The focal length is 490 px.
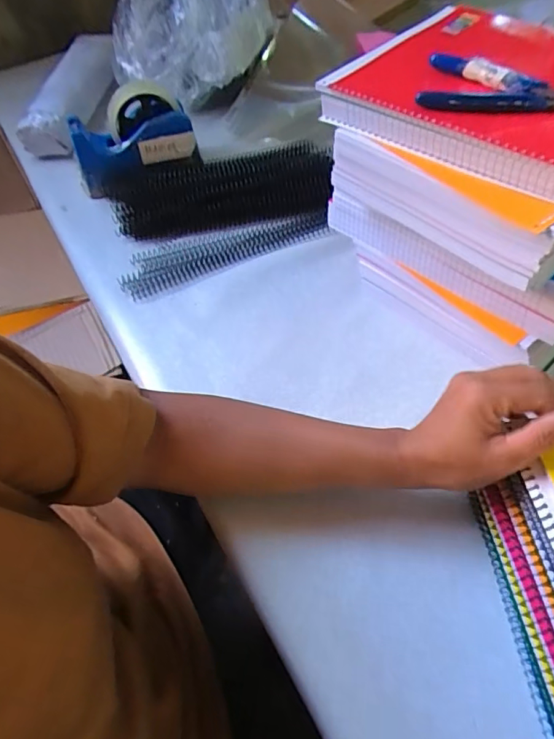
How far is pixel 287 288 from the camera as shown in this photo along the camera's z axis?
549 millimetres

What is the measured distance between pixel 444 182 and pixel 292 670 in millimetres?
365

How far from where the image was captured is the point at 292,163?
0.631m

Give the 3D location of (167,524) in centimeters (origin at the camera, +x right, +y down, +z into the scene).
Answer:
(-12.0, 17.0, 53.7)

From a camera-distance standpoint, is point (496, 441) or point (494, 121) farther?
point (494, 121)

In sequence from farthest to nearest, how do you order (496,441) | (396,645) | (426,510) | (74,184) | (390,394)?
(74,184)
(390,394)
(426,510)
(396,645)
(496,441)

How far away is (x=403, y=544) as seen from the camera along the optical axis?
38.5cm

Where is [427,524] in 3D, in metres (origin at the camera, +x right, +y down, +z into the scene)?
(0.119, 0.122, 0.390)

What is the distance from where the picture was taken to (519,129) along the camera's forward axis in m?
0.372

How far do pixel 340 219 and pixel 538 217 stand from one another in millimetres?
216

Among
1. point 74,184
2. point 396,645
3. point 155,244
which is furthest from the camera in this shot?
point 74,184

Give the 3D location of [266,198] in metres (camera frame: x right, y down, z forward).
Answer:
(-0.013, -0.209, 0.604)

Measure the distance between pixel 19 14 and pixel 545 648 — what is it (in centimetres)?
123.8

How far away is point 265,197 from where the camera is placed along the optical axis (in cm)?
60.3

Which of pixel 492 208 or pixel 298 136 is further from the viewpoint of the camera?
pixel 298 136

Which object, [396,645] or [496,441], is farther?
[396,645]

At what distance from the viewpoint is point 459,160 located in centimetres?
36.4

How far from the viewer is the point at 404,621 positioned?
1.166 feet

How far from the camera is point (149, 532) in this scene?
0.520m

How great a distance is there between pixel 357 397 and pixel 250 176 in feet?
1.078

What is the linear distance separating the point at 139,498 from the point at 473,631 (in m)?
0.358

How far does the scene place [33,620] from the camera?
259 mm

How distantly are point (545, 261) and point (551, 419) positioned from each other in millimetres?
112
